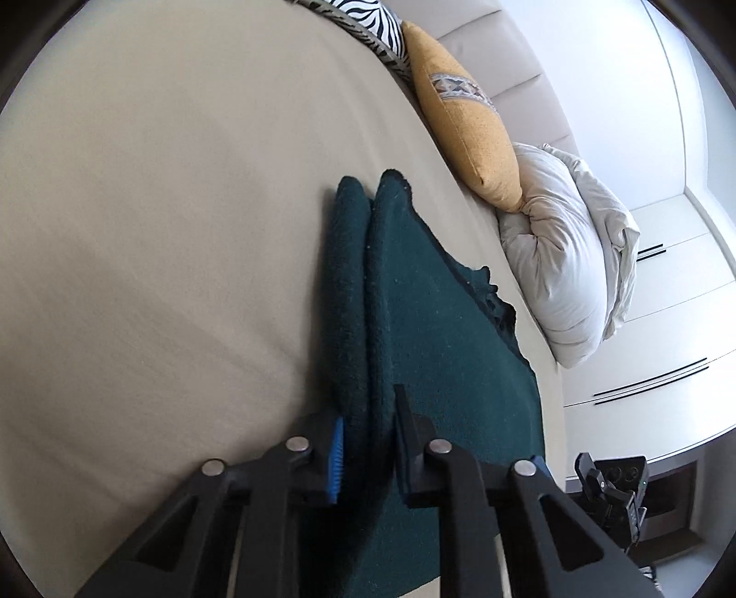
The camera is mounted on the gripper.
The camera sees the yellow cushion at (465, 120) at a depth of 342 mm.
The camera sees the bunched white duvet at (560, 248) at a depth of 456 mm.
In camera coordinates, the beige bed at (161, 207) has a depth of 70 mm.
